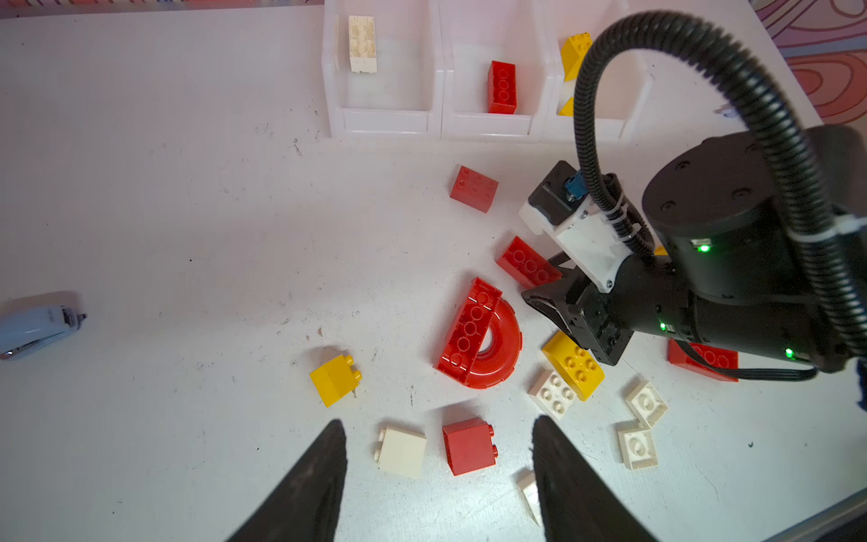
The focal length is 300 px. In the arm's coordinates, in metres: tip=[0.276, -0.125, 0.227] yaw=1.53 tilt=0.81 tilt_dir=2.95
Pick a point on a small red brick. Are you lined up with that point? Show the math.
Small red brick: pixel (470, 446)
Spot straight below the gripper: (401, 396)
Error right in the image ≈ 0.060 m
Error up in the image ≈ -0.038 m
Image right, in the arm's axes = (cos(yaw), sin(yaw)) = (cos(1.53), sin(1.53)) = (0.041, 0.999)
Image up, in the arm's axes = (-sin(yaw), cos(yaw)) = (-0.999, 0.041)
Move = error right × image right + error up × image up = 0.060 × (0.041, 0.999) + (-0.038) × (-0.999, 0.041) = (0.040, 0.058) m
New position = tip + move = (0.276, -0.125) + (0.040, 0.058) = (0.316, -0.067) m
Distance to move = √(0.040² + 0.058²) = 0.070 m
Lined up (within 0.02 m)? 0.070 ≥ 0.02, so no
